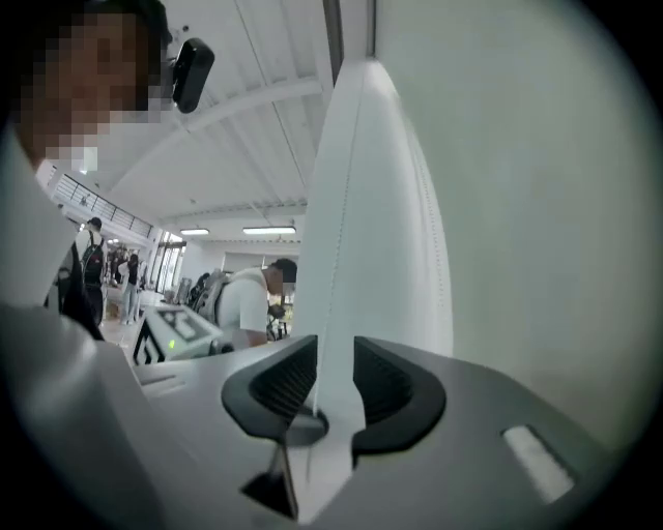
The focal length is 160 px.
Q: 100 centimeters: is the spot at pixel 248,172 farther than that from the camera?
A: Yes.
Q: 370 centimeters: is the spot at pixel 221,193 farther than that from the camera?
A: No.
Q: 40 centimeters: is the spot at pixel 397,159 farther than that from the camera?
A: No.
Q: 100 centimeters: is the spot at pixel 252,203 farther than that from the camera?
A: Yes.
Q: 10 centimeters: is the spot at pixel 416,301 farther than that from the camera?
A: Yes.
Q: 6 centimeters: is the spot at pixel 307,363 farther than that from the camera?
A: Yes.
